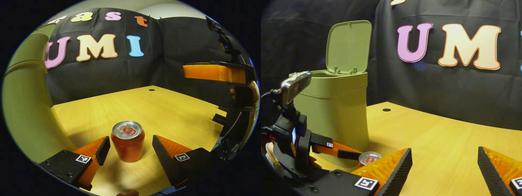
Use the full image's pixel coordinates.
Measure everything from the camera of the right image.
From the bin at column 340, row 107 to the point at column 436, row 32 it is 28.3 in.
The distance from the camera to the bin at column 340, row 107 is 11.4 in.
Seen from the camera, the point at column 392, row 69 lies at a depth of 38.0 in.
